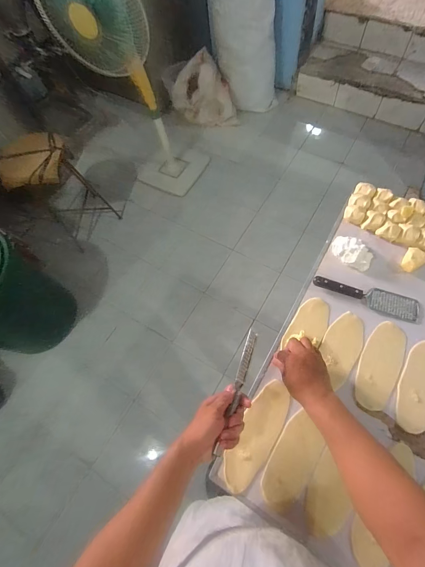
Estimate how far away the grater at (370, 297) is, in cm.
65.8
